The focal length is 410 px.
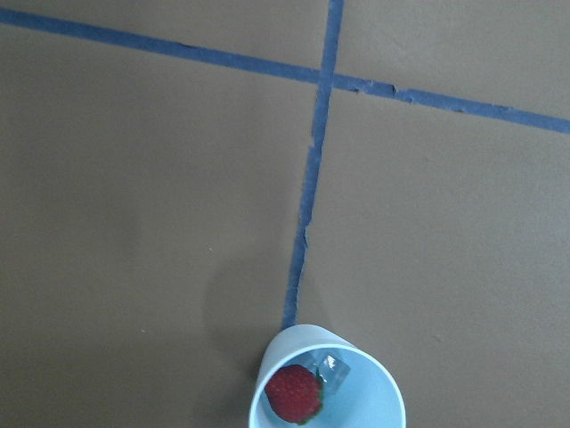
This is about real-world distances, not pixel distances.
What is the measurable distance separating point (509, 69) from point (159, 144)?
9.96 inches

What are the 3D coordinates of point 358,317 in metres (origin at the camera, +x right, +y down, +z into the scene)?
(0.050, 0.070, 0.287)

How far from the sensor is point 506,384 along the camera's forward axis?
295 millimetres

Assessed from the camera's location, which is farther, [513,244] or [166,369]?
[513,244]

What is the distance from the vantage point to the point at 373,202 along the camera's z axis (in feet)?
0.946

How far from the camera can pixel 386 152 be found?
28.9 centimetres

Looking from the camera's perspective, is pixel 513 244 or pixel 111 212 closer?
pixel 111 212

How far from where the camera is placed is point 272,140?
0.283m

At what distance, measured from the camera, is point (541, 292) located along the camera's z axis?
29.8cm

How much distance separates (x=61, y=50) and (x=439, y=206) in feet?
0.905

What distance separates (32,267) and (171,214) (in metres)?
0.095

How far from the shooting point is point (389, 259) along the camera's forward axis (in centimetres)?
28.9

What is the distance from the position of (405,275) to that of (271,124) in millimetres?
140

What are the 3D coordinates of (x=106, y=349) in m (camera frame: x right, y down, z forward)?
(-0.118, 0.088, 0.272)

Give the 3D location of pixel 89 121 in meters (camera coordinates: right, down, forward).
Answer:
(-0.129, -0.062, 0.272)

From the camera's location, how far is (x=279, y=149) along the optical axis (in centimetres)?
28.3

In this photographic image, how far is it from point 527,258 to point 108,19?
0.334 metres

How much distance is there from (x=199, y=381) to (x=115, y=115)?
185 millimetres

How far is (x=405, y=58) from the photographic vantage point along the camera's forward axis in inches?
11.46

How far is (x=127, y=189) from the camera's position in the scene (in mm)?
274

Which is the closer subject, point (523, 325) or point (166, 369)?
point (166, 369)
